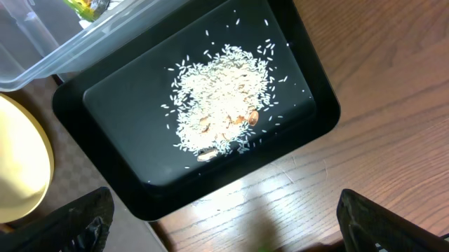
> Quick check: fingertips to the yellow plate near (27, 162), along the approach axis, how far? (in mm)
Around 176 mm forward.
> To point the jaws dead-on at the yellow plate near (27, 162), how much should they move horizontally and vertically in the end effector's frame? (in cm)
Move 25.9 cm left and 9.7 cm down.
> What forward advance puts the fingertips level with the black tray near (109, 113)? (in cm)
The black tray near (109, 113) is 18.9 cm ahead.
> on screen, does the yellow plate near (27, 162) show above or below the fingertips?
The yellow plate near (27, 162) appears above the fingertips in the frame.
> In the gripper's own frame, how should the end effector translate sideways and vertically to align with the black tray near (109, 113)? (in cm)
Move the gripper 14.1 cm left and 3.2 cm down.
